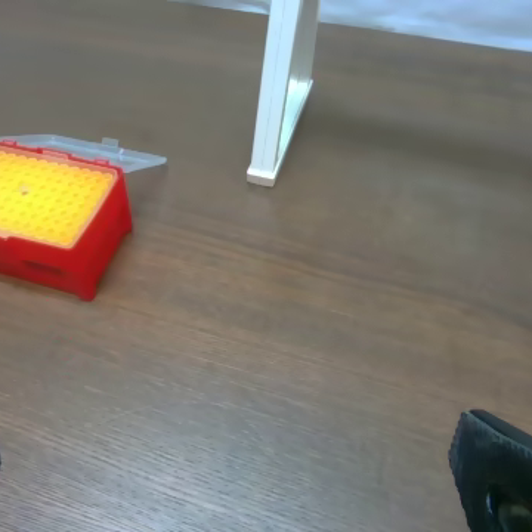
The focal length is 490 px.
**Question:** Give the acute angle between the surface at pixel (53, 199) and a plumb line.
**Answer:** 89 degrees.

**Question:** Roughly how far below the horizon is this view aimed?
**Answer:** 52 degrees.

